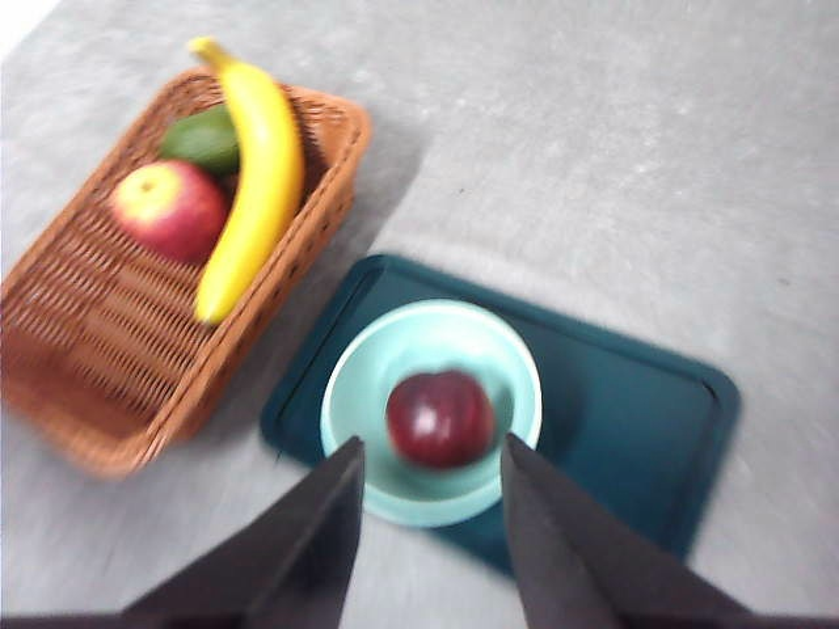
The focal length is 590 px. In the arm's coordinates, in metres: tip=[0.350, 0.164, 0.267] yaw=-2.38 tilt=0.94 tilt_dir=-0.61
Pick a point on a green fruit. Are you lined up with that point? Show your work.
Green fruit: at (203, 138)
Going straight down, the gripper lands at: (539, 589)
Offset right in the image ≈ -0.208 m
Offset up in the image ≈ 0.292 m
Image right, in the arm's axes = (cos(yaw), sin(yaw)) = (cos(-2.38), sin(-2.38)) = (-0.724, -0.690)
Image up, in the arm's axes = (-sin(yaw), cos(yaw)) = (0.690, -0.724)
Move = offset right * image right + offset up * image up = -0.208 * (-0.724, -0.690) + 0.292 * (0.690, -0.724) = (0.352, -0.068) m
Target = tip + move = (0.350, 0.164) + (0.352, -0.068) = (0.702, 0.096) m
Length of the move = sqrt(0.352^2 + (-0.068)^2) = 0.359 m
Lined up (within 0.02 m)? 0.359 >= 0.02, so no
